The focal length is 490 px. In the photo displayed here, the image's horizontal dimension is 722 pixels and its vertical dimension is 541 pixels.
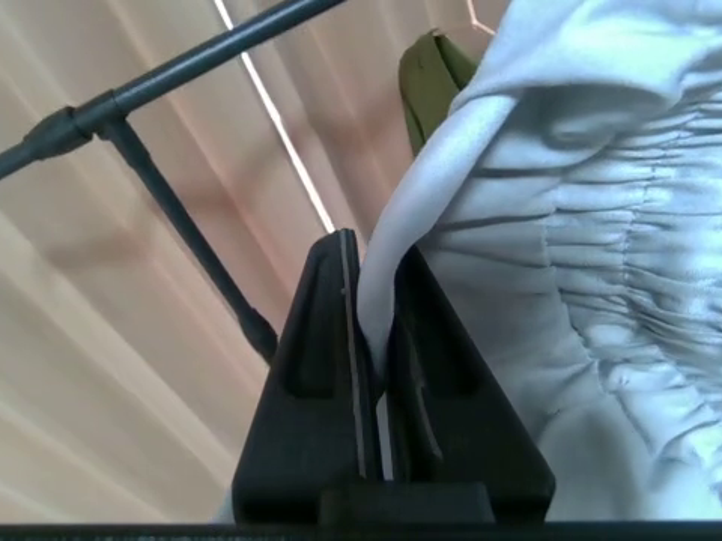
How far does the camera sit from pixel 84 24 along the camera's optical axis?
21.96 inches

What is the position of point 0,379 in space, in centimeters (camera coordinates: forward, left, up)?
(78.5, 61.7, -18.7)

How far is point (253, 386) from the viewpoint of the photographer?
101.6 cm

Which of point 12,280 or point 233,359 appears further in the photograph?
point 233,359

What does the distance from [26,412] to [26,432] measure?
54 millimetres

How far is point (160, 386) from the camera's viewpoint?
909 millimetres

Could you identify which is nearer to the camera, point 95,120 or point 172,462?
point 95,120

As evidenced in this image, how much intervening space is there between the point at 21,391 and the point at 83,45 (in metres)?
0.606

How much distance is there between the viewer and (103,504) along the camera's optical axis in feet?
3.425

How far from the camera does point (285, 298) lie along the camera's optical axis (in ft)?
3.005

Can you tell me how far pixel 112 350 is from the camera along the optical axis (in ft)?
2.718

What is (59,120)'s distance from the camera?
396 millimetres

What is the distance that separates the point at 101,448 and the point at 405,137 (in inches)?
33.34

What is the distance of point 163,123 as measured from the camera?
2.201 ft

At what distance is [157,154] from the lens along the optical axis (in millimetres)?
680

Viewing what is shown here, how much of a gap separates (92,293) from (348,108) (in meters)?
0.492

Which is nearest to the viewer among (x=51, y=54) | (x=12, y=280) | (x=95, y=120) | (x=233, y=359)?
(x=95, y=120)

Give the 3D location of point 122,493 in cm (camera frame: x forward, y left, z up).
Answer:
(104.7, 53.5, -50.1)

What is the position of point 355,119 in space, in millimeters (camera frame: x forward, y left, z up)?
(743, 11, 228)

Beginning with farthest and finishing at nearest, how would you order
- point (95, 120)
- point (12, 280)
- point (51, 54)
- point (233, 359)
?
1. point (233, 359)
2. point (12, 280)
3. point (51, 54)
4. point (95, 120)

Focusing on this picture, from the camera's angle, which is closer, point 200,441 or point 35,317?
point 35,317

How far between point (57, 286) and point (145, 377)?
0.252m

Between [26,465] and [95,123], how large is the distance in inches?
33.04
